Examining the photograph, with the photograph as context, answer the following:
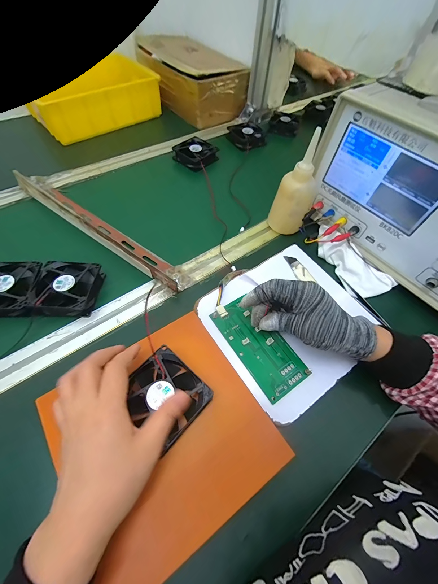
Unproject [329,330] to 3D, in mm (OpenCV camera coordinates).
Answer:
(120, 41, 265)

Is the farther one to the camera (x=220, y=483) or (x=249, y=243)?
(x=249, y=243)

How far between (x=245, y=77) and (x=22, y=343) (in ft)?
2.433

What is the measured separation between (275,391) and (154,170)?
1.721 ft

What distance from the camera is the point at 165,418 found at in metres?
0.218

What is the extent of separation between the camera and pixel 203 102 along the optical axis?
1.949ft

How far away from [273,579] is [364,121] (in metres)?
0.493

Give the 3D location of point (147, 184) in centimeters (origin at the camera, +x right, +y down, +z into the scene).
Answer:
(-16.3, -24.4, 55.7)

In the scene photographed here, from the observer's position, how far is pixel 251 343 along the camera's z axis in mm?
316

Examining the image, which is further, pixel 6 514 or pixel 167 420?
pixel 6 514

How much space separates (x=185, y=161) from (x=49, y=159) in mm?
385

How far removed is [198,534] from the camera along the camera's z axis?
225 mm

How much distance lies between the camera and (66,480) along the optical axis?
0.186 m

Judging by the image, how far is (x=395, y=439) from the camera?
71.9cm

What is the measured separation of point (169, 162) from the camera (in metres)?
0.568

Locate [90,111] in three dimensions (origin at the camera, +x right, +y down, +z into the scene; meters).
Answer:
(-0.289, -0.405, 0.548)

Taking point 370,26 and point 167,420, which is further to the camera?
point 370,26

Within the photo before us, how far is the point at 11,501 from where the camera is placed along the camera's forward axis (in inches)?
18.30

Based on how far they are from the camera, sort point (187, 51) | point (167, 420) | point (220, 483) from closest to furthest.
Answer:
point (167, 420) → point (220, 483) → point (187, 51)

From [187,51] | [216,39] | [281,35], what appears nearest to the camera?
[281,35]

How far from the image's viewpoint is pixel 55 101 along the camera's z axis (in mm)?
499

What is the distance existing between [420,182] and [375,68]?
281 millimetres

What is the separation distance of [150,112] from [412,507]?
2.779ft
